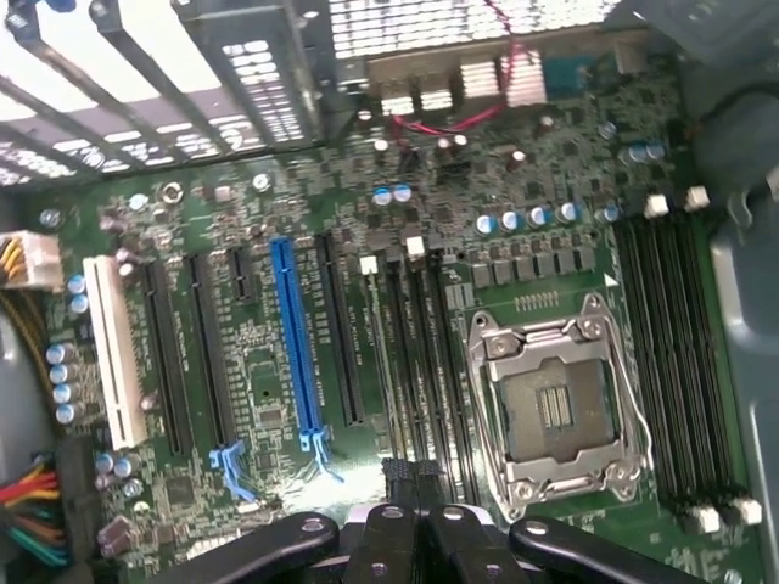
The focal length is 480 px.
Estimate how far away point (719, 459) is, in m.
0.23
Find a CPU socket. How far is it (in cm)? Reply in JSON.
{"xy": [561, 422], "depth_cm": 22.9}
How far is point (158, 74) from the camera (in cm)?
14.6
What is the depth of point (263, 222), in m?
0.23
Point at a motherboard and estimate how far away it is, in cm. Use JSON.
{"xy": [482, 303], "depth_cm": 23.1}
